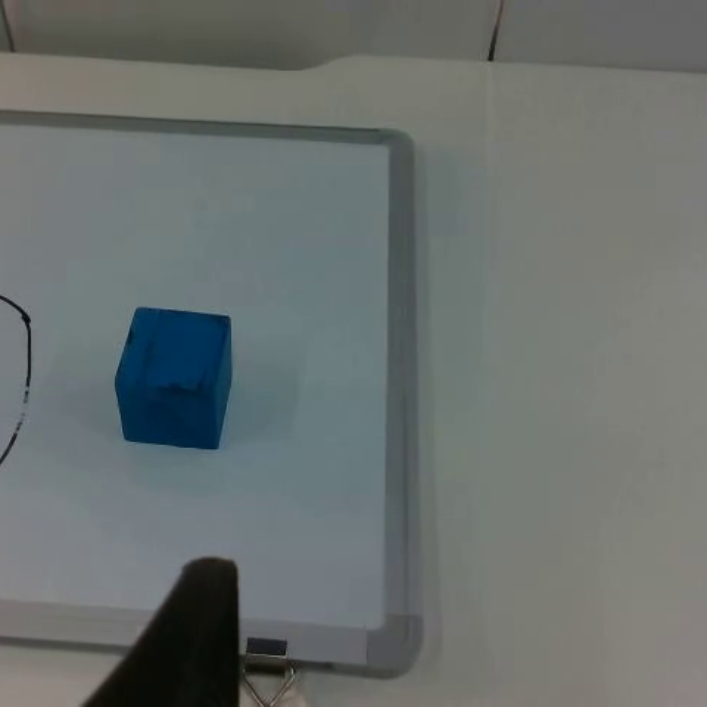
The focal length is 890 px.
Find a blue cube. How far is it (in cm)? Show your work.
Location: (177, 377)
Endpoints: (166, 444), (180, 311)
Apparent span = sqrt((180 - 166)^2 + (444 - 311)^2) = 134 px
True span: about 6.8 cm
Depth = focal length * true span / apparent span = 890 * 6.8 / 134 = 45.2 cm
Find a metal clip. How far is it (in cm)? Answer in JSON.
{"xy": [271, 657], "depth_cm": 38.4}
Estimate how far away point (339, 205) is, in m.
0.587
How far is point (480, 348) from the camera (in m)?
0.511
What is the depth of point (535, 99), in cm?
67.7
